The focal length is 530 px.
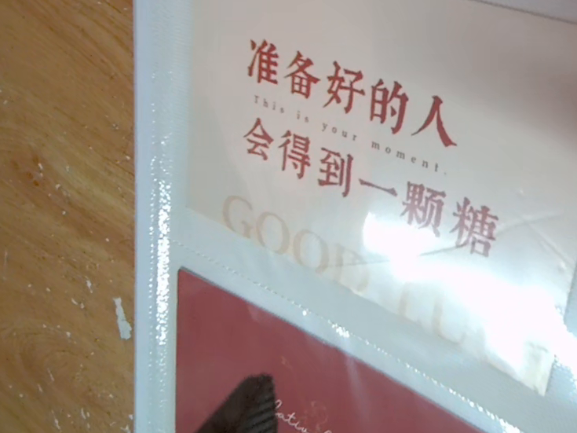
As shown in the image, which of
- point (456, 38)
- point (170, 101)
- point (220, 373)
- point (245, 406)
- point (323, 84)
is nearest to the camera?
point (245, 406)

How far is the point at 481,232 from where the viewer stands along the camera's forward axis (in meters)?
0.14

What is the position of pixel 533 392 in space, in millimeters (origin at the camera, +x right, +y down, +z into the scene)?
(68, 47, 145)

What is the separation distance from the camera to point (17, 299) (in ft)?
1.18

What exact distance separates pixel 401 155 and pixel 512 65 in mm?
43

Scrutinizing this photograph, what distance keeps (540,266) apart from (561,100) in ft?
0.14

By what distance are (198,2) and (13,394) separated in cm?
28.4

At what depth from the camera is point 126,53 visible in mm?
241

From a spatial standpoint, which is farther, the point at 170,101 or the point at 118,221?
the point at 118,221

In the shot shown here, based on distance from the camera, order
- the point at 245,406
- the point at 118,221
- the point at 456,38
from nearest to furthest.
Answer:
1. the point at 245,406
2. the point at 456,38
3. the point at 118,221

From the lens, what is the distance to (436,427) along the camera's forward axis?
17.4cm

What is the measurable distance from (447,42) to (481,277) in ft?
0.20

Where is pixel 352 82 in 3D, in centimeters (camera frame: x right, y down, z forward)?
(1.9, -3.7, 15.8)

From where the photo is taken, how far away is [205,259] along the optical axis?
0.23 metres

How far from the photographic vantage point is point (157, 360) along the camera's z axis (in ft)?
0.90

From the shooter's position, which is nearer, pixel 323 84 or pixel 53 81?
pixel 323 84

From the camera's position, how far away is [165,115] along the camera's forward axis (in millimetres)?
224

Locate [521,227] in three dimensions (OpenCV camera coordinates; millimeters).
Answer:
(61, 4, 133)

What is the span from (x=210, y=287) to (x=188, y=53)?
84 millimetres

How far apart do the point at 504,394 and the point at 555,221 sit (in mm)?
53

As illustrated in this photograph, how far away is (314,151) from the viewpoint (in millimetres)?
176

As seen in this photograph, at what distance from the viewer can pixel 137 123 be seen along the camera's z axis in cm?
24.3

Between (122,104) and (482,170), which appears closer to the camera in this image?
(482,170)
